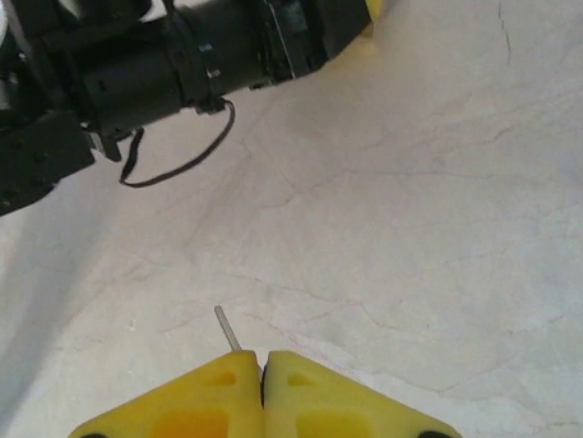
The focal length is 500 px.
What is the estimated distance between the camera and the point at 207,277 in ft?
1.191

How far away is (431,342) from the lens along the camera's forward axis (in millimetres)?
270

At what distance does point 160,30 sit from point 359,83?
0.147 m

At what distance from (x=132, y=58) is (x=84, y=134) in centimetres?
4.6

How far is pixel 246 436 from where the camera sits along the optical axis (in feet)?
0.213

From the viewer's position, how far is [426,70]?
32.1cm

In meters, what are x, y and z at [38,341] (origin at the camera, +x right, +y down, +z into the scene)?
(-0.230, 0.112, 0.444)

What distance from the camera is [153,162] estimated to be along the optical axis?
1.431 ft

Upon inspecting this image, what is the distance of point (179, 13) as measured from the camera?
269 millimetres

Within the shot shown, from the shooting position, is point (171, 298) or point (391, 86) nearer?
point (391, 86)

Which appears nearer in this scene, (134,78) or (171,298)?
(134,78)

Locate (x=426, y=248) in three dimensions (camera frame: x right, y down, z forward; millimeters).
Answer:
(75, 16, 287)

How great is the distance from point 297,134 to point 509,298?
6.93 inches

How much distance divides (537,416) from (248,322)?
170 mm

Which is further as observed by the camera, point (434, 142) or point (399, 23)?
point (399, 23)

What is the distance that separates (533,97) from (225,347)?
24.0 cm

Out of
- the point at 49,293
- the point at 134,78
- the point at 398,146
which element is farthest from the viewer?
the point at 49,293

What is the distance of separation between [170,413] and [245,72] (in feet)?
0.789

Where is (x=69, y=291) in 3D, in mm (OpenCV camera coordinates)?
(-201, 66, 443)

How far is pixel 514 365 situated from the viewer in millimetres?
248

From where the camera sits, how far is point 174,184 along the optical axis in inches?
16.25

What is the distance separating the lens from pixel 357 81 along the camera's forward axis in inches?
13.63

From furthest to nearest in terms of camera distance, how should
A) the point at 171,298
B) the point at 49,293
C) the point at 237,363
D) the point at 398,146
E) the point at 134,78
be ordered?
the point at 49,293 > the point at 171,298 > the point at 398,146 > the point at 134,78 > the point at 237,363
